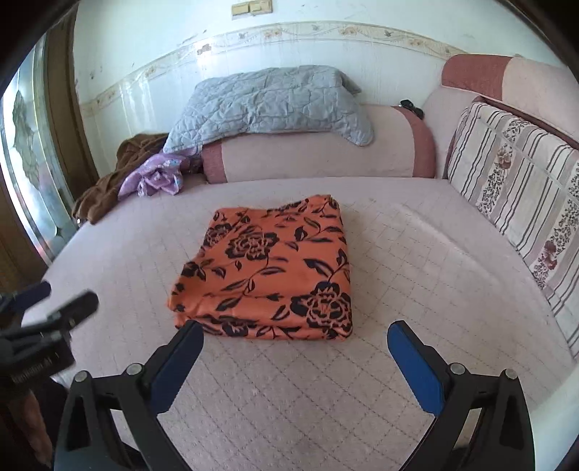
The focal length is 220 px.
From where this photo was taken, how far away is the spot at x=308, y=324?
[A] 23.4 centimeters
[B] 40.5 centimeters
A
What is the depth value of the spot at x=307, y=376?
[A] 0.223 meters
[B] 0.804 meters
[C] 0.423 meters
A
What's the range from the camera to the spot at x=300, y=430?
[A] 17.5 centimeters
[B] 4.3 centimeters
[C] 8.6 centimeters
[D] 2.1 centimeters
A
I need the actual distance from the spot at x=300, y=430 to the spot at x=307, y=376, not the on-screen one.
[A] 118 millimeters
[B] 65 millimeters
B
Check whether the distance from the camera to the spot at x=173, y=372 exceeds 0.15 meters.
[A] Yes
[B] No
B
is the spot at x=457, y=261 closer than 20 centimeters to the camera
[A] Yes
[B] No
B
